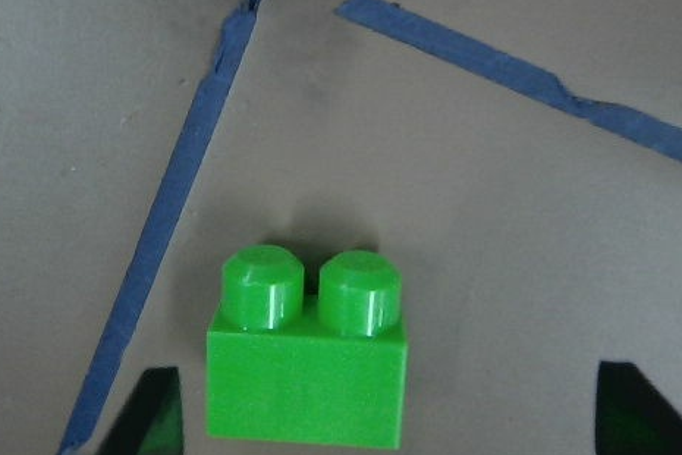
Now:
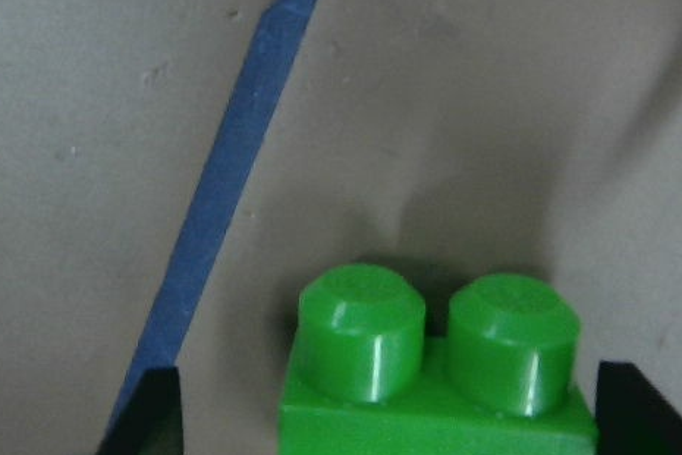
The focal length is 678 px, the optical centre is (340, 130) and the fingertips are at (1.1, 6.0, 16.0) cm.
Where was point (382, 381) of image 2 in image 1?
[275, 314]
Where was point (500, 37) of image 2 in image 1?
[351, 99]
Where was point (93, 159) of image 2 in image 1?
[86, 175]
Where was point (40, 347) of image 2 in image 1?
[44, 306]
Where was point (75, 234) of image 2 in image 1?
[72, 226]
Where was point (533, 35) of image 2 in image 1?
[371, 98]
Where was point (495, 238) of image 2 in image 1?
[351, 227]
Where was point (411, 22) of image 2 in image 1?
[295, 89]
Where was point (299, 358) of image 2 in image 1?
[223, 303]
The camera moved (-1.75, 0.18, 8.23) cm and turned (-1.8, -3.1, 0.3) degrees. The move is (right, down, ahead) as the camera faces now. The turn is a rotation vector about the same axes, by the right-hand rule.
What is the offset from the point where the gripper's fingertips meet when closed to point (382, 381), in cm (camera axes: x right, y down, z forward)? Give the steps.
Match in image 1: (275, 314)
Lens distortion: small
Without the rotation = (275, 314) rotated by (1.8, 3.1, -0.3) degrees = (313, 291)
Parallax in y = 291 - 381 = -90 px
Pixels from centre = 291 - 130 = 161 px
Depth = (focal length × move down - pixels from centre × move ahead) / parallax = (678 × 0.18 - 161 × 8.23) / (-90) = (122.04 - 1325.03) / (-90) = -1202.99 / (-90) = 13.4 cm
Right of the camera = (x - centre x) × depth / focal length = (382 - 340) × 13.4 / 678 = 0.8 cm
Down from the camera = (y - centre y) × depth / focal length = (381 - 130) × 13.4 / 678 = 5.0 cm
Offset = (right, down, depth) - fingertips = (0.8, 5.0, 13.4) - (1.1, 6.0, 16.0) = (-0.3, -1.0, -2.6) cm
Between the fingers? maybe
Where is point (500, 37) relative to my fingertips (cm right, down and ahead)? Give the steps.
Match in image 1: (351, 99)
Lens distortion: small
Without the rotation = (351, 99) rotated by (1.8, 3.1, -0.3) degrees = (388, 77)
Parallax in x = 388 - 500 = -112 px
Pixels from centre = 388 - 340 = 48 px
Depth = (focal length × move right - pixels from centre × move ahead) / parallax = (678 × (-1.75) - 48 × 8.23) / (-112) = (-1186.5 - 395.04) / (-112) = -1581.54 / (-112) = 14.1 cm
Right of the camera = (x - centre x) × depth / focal length = (500 - 340) × 14.1 / 678 = 3.3 cm
Down from the camera = (y - centre y) × depth / focal length = (37 - 130) × 14.1 / 678 = -1.9 cm
Offset = (right, down, depth) - fingertips = (3.3, -1.9, 14.1) - (1.1, 6.0, 16.0) = (2.2, -7.9, -1.9) cm
Between the fingers? no
